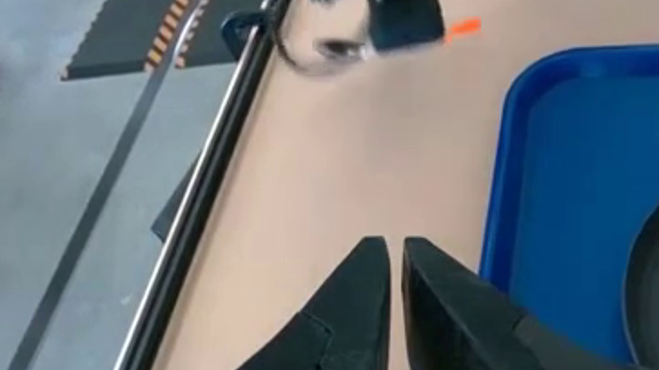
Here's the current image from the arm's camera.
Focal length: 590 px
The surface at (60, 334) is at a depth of 5.1 feet.
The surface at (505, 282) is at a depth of 1.6 feet.
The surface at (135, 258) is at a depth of 5.3 feet.
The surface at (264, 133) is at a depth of 2.4 feet.
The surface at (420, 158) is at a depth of 2.0 feet.
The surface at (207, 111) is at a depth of 6.1 feet.
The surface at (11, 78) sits 7.8 feet from the camera.
